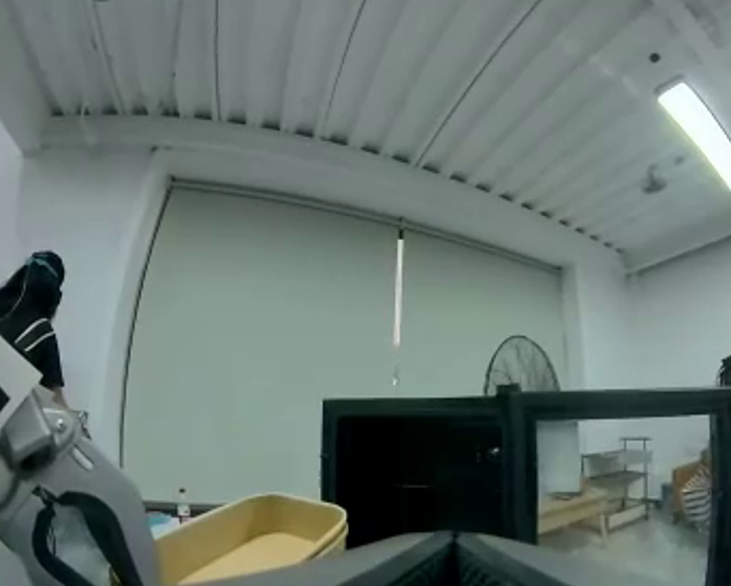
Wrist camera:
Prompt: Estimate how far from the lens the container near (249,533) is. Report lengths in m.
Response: Around 0.240 m.

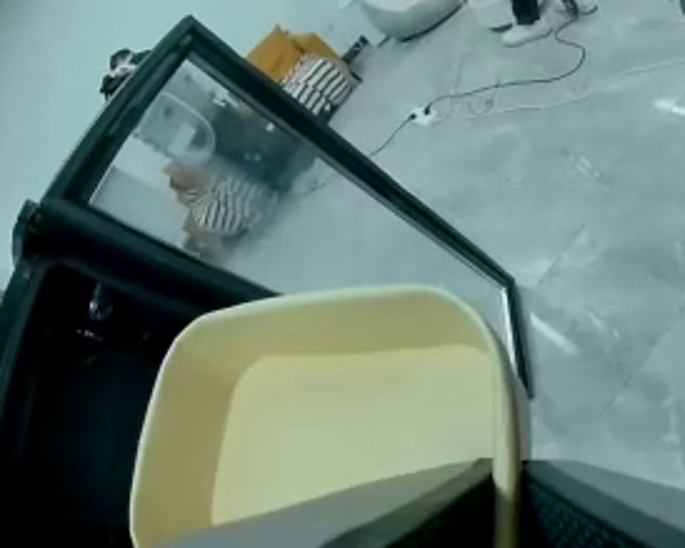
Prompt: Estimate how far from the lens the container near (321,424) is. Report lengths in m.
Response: Around 0.159 m.

